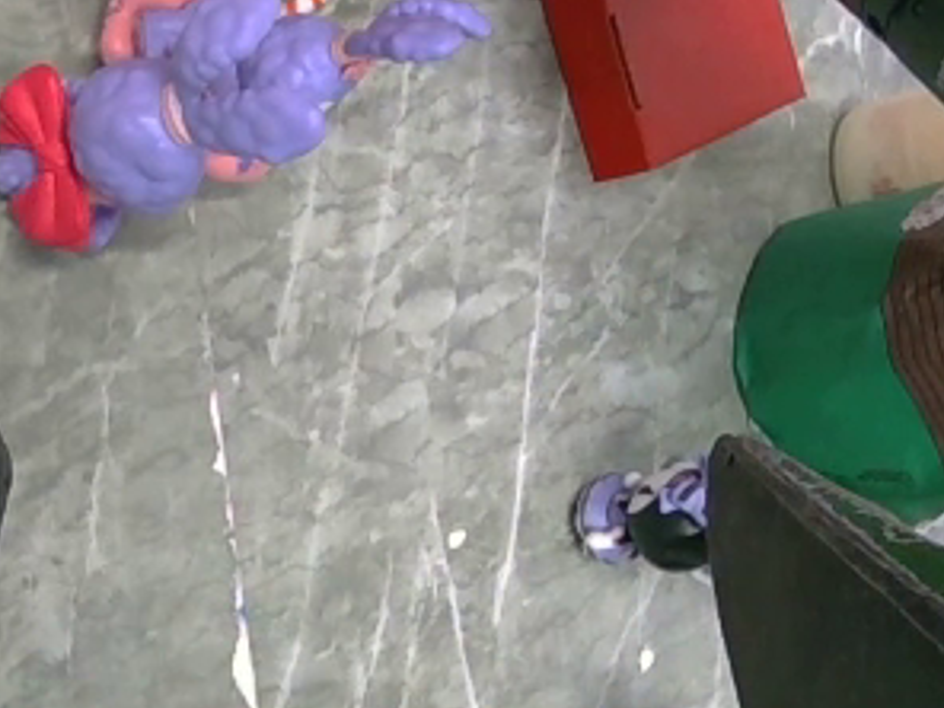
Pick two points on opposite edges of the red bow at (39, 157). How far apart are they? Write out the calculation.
True size ~ 4.1 cm
Opposite edges: (21, 75), (59, 246)
Size in the image = sqrt((59 - 21)**2 + (246 - 75)**2) = 175 px
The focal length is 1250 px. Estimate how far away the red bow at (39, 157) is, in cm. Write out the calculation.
Depth = focal length * true size / size in the image = 1250 * 4.1 / 175 = 29.3 cm
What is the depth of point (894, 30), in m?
0.295
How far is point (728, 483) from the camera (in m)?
0.137
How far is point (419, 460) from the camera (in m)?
0.388
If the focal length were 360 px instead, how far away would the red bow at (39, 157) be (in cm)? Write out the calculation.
Depth = focal length * true size / size in the image = 360 * 4.1 / 175 = 8.4 cm
